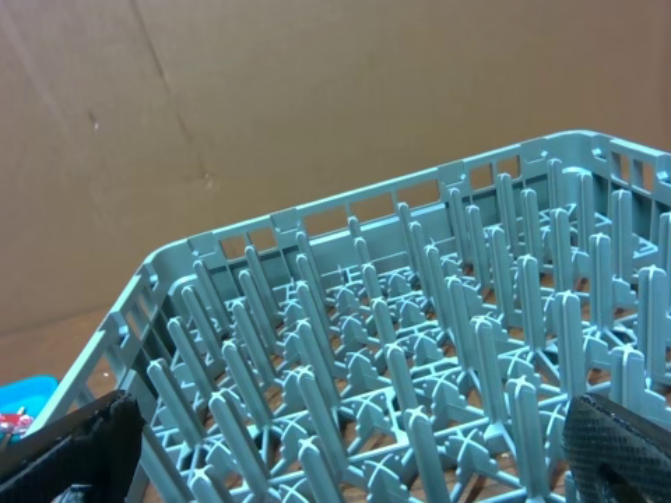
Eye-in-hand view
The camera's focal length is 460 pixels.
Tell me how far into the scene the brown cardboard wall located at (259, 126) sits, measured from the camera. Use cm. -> 56.3cm.
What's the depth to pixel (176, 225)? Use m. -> 0.616m.
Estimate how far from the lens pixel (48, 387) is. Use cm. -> 48.8cm.
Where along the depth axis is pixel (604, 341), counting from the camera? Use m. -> 0.318m.
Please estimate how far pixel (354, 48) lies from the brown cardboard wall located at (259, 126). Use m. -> 0.147m.
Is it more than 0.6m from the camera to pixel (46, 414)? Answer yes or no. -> No.
